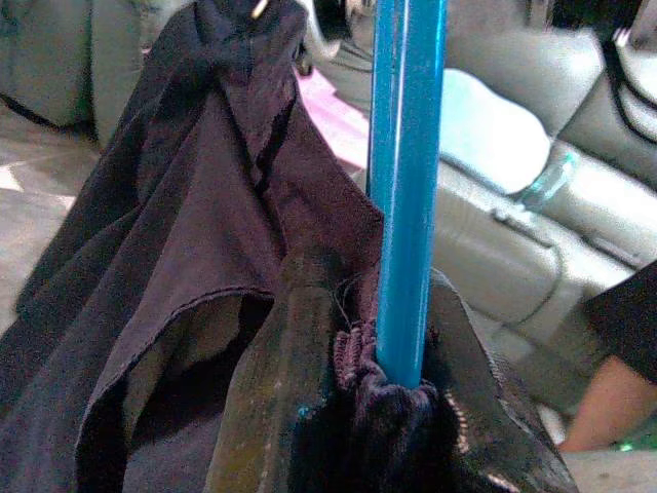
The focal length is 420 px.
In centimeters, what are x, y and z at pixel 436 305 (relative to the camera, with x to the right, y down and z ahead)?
(1.8, 1.0, 7.1)

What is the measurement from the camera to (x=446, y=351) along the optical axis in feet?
0.204

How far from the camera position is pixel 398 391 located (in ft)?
0.182

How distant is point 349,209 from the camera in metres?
0.094

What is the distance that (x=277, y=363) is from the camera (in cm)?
6.0

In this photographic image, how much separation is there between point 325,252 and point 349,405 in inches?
1.39

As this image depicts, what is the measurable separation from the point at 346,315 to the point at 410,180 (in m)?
0.027

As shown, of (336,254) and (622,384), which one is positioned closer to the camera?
(336,254)

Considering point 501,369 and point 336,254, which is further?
point 336,254

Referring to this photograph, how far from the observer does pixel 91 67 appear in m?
0.967

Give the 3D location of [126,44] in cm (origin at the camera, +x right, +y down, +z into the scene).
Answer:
(-45.5, -44.6, 91.0)

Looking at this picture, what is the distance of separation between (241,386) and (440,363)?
30 mm

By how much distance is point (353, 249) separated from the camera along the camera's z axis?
0.090 meters

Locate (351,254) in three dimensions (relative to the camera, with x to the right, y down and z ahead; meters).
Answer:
(0.004, 0.002, 0.090)

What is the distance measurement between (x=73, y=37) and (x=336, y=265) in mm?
1159

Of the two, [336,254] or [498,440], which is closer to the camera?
[498,440]

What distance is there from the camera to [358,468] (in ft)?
0.188

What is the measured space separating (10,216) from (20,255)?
0.330 feet

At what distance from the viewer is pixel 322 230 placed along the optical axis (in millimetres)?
100

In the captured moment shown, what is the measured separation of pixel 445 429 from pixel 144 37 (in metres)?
1.030

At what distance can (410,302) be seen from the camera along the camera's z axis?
2.20 inches

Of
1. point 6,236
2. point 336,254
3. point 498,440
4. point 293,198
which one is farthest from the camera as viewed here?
point 6,236

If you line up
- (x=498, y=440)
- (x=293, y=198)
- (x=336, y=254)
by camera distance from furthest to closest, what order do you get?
(x=293, y=198), (x=336, y=254), (x=498, y=440)
